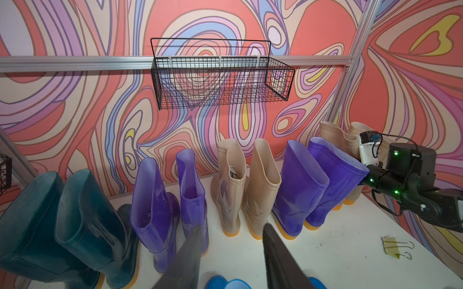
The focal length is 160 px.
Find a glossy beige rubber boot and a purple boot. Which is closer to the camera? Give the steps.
Glossy beige rubber boot: at (264, 180), depth ≈ 37.0 cm
Purple boot: at (193, 206), depth ≈ 31.6 cm
Compare the depths: 31.6 < 37.0
Closer: purple boot
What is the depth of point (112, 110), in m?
0.514
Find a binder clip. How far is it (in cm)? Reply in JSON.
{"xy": [391, 247], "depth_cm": 50.2}
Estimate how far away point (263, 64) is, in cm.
56.0
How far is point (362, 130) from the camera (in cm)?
56.5
